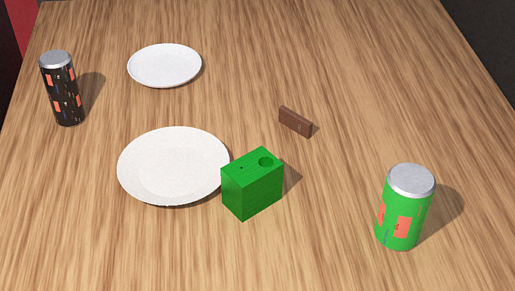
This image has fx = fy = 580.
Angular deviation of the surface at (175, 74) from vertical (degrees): 90 degrees
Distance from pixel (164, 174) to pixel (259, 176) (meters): 0.185 m
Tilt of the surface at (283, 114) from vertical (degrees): 1 degree
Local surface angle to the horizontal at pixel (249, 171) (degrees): 0 degrees
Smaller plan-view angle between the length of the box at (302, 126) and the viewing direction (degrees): 47 degrees
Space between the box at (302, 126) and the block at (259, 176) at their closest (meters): 0.127 m
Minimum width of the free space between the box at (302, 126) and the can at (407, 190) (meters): 0.204 m
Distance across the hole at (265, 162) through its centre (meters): 0.023 m
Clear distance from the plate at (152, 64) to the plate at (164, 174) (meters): 0.119 m
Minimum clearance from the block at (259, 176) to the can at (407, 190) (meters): 0.148 m
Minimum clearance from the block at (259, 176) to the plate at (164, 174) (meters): 0.012 m
